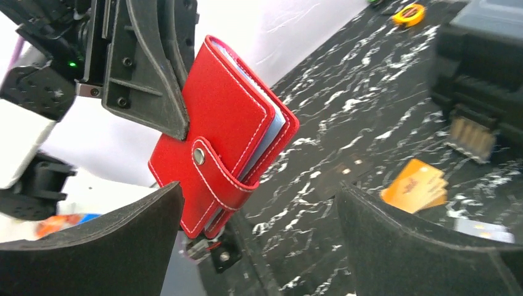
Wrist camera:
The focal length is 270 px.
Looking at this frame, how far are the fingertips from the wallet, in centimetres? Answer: 3.6 cm
